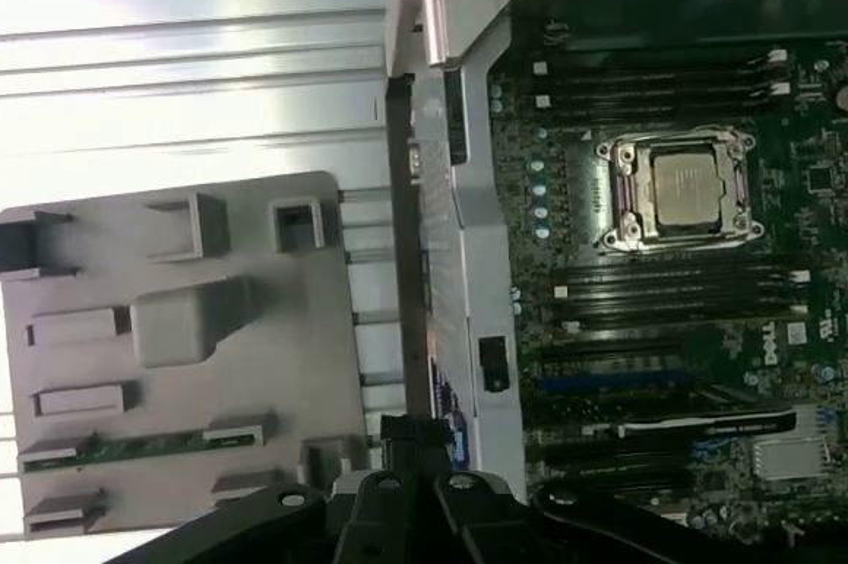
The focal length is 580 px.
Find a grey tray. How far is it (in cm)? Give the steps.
Position in the image: (279, 330)
Opposite edges: (9, 376), (353, 334)
Size in the image = √((353 - 9)² + (376 - 334)²) = 347 px
Actual size ≈ 21.6 cm
Depth = focal length × actual size / size in the image = 580 × 21.6 / 347 = 36.1 cm
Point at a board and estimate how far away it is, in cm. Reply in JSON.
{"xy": [673, 287], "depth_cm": 35.9}
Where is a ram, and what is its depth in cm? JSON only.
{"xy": [148, 449], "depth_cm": 35.4}
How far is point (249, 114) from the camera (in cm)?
37.7
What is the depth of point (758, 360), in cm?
36.0
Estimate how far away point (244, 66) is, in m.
0.378
